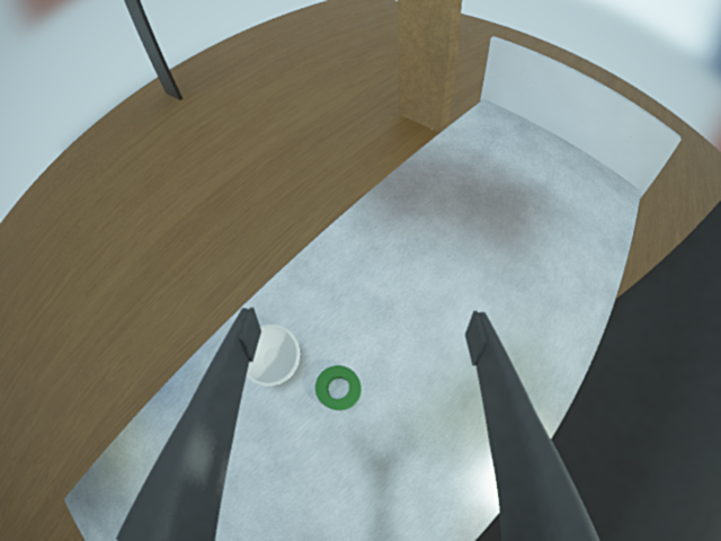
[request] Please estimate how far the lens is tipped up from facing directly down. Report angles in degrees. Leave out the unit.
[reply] 30
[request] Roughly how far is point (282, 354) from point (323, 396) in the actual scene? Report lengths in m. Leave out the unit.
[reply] 0.10
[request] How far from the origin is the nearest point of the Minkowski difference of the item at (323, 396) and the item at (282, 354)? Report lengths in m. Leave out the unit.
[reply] 0.03
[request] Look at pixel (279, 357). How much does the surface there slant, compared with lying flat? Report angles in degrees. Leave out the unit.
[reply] 1
